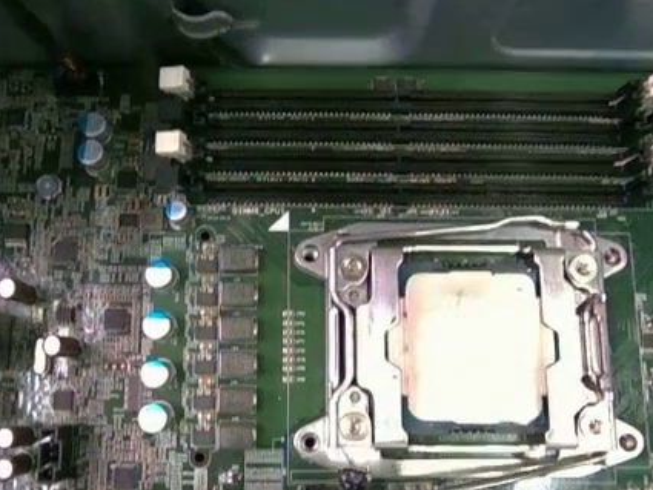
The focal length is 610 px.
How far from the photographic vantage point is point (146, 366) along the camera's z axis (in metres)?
0.170

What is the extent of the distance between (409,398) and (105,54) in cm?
14.3

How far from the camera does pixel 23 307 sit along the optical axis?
7.07 inches

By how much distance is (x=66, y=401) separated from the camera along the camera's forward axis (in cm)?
17.4

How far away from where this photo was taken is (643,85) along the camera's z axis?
19.3 cm

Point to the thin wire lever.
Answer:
[447, 489]

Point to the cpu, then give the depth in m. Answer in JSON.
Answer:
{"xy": [475, 346], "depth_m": 0.178}

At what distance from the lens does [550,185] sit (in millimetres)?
197

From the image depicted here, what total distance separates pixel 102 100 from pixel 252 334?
91 millimetres

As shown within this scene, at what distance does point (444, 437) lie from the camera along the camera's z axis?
0.177m

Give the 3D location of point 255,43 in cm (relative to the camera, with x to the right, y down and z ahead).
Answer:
(-2.3, -6.4, 19.7)

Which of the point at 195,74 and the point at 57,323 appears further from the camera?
the point at 195,74

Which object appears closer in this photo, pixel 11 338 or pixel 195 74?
pixel 11 338

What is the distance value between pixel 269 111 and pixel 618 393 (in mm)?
139

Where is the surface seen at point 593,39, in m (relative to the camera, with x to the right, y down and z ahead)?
(0.082, -0.063, 0.195)

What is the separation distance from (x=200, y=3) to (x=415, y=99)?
0.237ft

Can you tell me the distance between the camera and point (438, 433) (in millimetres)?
177

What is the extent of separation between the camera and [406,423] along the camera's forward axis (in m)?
0.176
